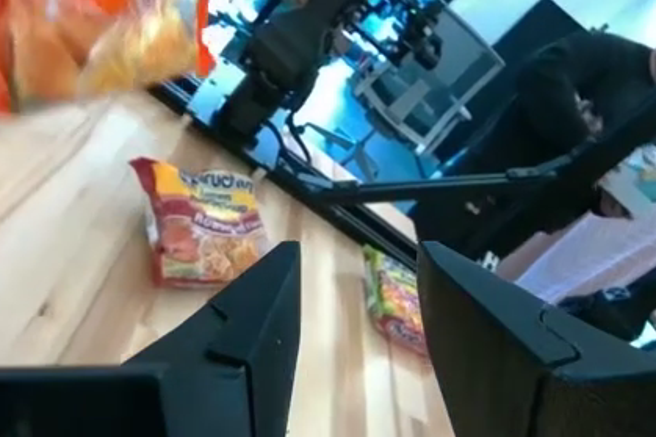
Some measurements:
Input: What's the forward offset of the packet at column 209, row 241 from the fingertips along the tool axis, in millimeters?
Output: 275 millimeters
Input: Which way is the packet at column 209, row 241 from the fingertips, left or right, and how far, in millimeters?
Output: left by 96 millimeters
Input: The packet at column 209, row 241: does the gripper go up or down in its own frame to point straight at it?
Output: down
